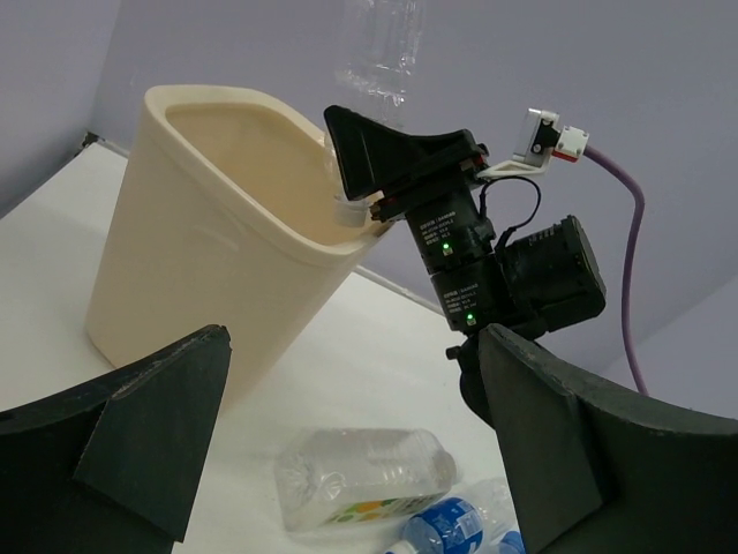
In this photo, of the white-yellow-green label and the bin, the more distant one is the white-yellow-green label.
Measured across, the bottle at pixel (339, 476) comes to 9cm.
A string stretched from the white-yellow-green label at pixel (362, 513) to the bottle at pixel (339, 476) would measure 6cm.
